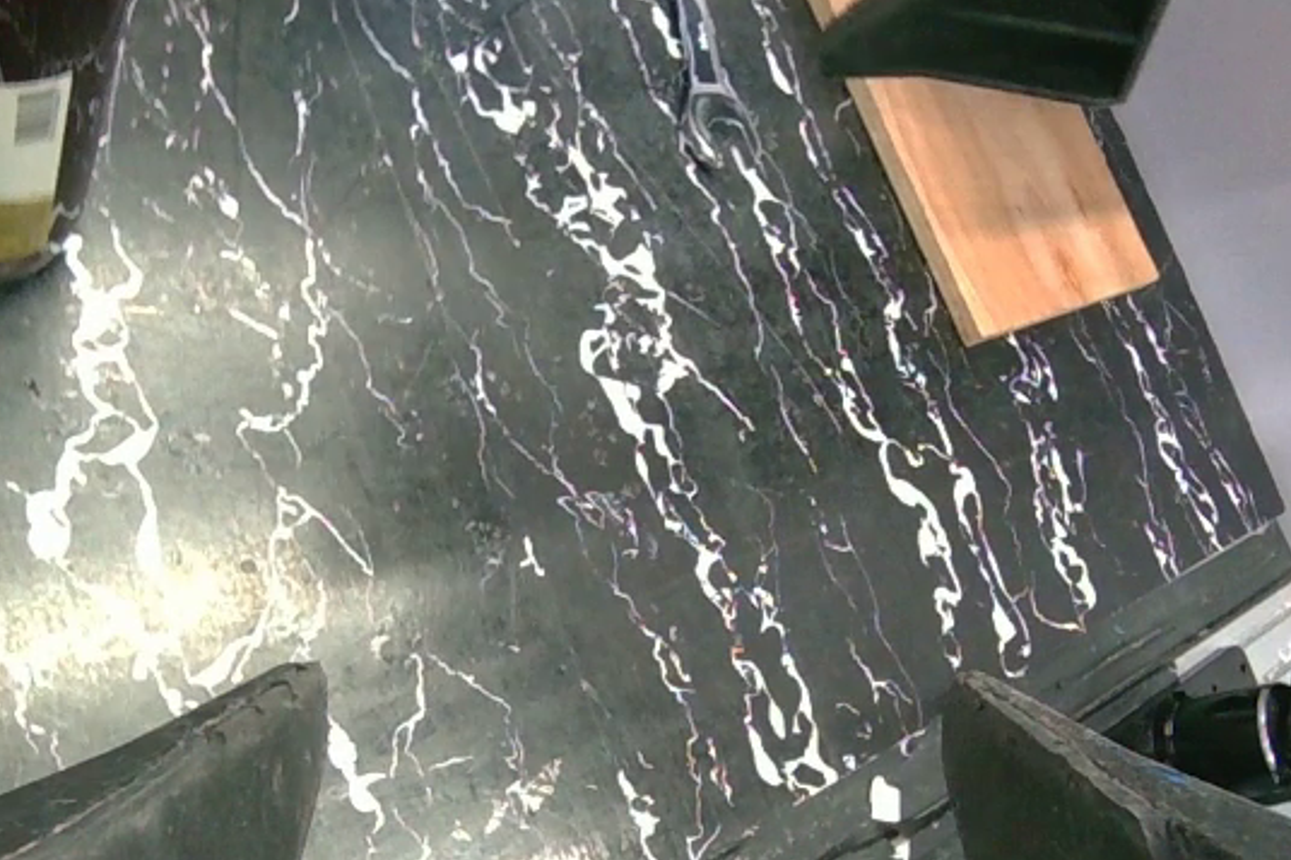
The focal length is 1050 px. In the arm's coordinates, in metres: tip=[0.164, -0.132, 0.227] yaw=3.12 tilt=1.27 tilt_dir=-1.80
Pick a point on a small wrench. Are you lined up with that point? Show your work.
Small wrench: pixel (711, 107)
Going straight down, the gripper lands at: (252, 808)
Gap right in the picture ≈ 0.173 m
Gap up in the picture ≈ 0.342 m
Picture right, in the arm's axes = (cos(yaw), sin(yaw)) = (cos(3.12), sin(3.12)) = (-1.000, 0.022)
Picture up, in the arm's axes = (-sin(yaw), cos(yaw)) = (-0.022, -1.000)
Move = gap right × picture right + gap up × picture up = 0.173 × (-1.000, 0.022) + 0.342 × (-0.022, -1.000) = (-0.181, -0.338) m
Goal = tip + move = (0.164, -0.132) + (-0.181, -0.338) = (-0.017, -0.470) m
Length of the move = √((-0.181)² + (-0.338)²) = 0.383 m
Lined up (within 0.02 m)? 0.383 ≥ 0.02, so no
